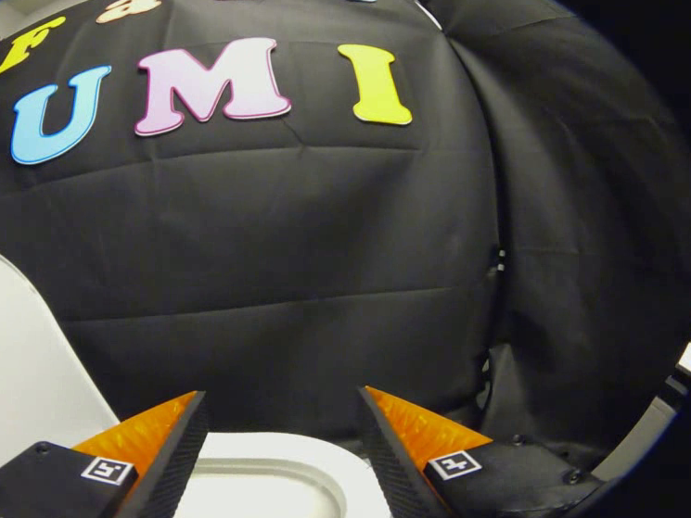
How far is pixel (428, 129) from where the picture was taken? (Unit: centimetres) 71.4 centimetres
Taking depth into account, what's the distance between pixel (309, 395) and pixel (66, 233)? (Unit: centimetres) 77.3 centimetres
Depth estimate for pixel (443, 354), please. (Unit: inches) 33.1 inches
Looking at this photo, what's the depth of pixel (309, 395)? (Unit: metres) 0.711 metres
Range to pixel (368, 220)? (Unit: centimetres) 68.9 centimetres
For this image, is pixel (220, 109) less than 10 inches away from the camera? no
